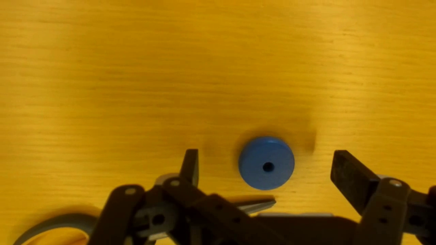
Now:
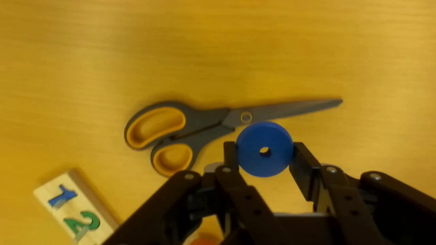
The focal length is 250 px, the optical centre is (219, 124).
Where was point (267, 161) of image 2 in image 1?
moved
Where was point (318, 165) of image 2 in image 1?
on the gripper
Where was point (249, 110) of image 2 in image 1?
hidden
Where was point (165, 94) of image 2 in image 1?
[60, 206]
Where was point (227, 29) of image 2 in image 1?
[131, 132]
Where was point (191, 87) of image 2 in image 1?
[93, 197]
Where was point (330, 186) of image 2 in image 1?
on the gripper
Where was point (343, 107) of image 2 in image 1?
[275, 206]
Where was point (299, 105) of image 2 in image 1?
hidden
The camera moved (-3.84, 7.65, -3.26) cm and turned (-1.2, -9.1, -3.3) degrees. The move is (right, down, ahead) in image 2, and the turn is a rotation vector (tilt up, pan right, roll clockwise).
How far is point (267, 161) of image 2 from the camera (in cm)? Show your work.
In image 1: it moved, so can't triangulate
Depth by eye: about 16.2 cm
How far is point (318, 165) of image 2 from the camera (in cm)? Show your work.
In image 1: it moves with the camera, so can't triangulate
Depth by eye: about 13.2 cm
